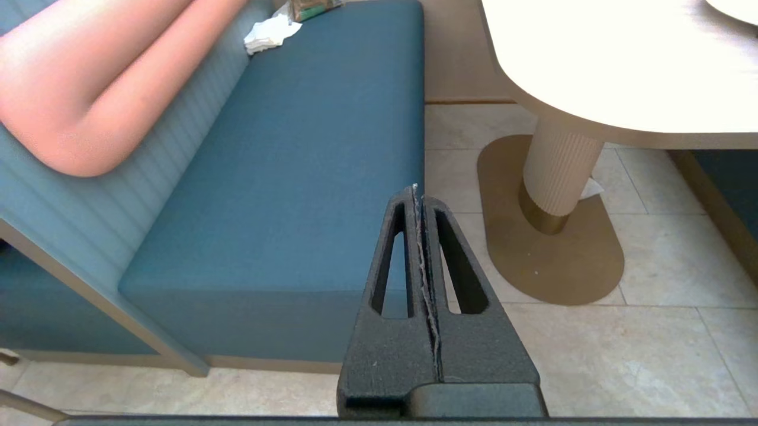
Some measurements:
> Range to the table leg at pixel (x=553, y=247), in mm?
1170 millimetres
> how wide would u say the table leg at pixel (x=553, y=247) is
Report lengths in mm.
402 millimetres
